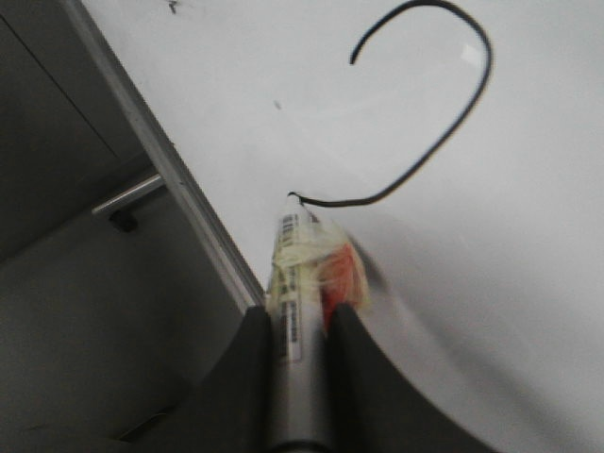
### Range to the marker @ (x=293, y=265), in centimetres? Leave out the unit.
12.8

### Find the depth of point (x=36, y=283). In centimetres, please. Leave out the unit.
126.3

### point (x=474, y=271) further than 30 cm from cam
No.

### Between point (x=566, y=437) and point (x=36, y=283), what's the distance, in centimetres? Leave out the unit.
139.2

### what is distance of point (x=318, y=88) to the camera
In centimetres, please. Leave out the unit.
18.4

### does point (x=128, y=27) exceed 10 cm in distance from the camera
Yes.

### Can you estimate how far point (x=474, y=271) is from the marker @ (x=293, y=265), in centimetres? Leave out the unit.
5.9

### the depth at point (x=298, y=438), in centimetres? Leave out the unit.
7.9

